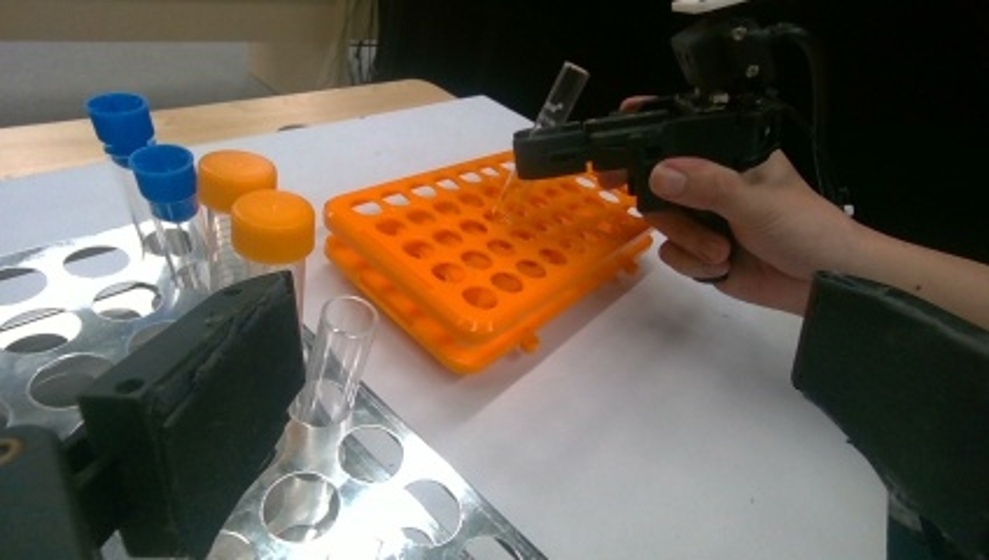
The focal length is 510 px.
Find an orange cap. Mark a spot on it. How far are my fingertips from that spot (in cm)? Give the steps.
Where the fingertips would meet: pixel (538, 289), depth ≈ 11.2 cm
Orange cap: pixel (274, 215), depth ≈ 12.9 cm
Ahead = object depth - fingertip depth = 12.9 - 11.2 = 1.7 cm
Right of the fingertips ≈ -6.6 cm
Down from the fingertips ≈ -1.8 cm
Straight-line distance = sqrt(ahead^2 + right^2 + down^2) = sqrt(1.7^2 + (-6.6)^2 + (-1.8)^2) = 7.0 cm
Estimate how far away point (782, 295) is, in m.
0.297
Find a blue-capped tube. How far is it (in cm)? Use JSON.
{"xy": [162, 162], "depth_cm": 14.8}
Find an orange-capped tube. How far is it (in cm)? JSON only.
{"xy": [234, 171], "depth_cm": 14.1}
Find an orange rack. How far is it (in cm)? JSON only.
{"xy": [472, 274], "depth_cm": 26.6}
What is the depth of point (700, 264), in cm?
30.9
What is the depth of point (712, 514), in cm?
25.0
